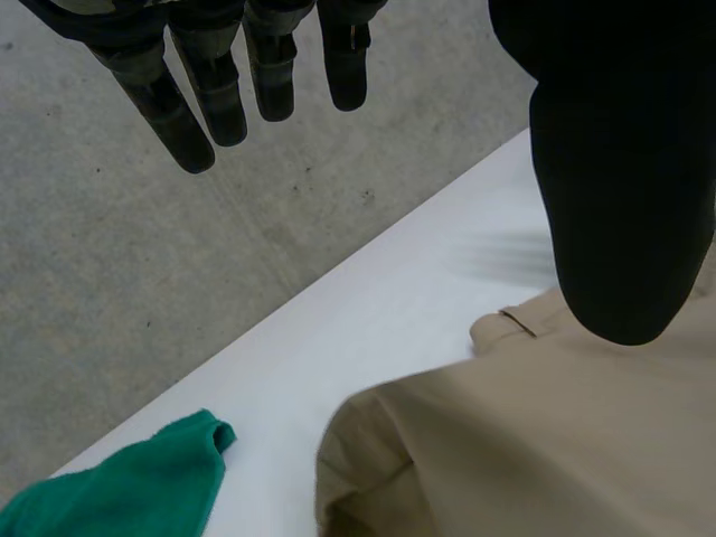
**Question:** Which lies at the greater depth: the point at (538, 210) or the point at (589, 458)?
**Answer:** The point at (538, 210).

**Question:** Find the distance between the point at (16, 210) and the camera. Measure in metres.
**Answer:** About 0.565 meters.

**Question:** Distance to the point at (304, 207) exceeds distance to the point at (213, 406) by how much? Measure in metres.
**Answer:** About 0.218 meters.

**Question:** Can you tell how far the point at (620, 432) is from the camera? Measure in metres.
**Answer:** About 0.241 meters.

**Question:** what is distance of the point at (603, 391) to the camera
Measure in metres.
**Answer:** About 0.270 meters.

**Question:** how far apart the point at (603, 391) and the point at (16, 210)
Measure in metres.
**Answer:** About 0.683 meters.

